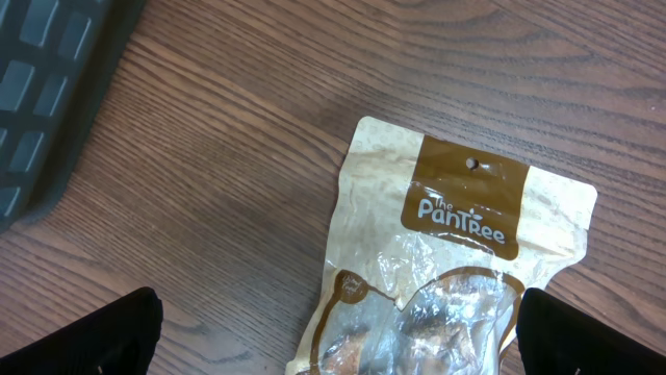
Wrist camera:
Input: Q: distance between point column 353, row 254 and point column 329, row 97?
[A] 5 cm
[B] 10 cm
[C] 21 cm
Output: B
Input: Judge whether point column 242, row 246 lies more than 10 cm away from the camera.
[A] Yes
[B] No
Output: A
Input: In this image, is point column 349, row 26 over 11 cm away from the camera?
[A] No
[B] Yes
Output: B
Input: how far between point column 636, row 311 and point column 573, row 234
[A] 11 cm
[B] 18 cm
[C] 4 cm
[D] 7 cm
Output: D
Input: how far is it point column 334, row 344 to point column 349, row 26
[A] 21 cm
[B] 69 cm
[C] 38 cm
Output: A
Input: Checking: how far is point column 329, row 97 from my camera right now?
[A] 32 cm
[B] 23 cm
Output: B
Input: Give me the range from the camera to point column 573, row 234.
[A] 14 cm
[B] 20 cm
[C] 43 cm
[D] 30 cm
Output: B
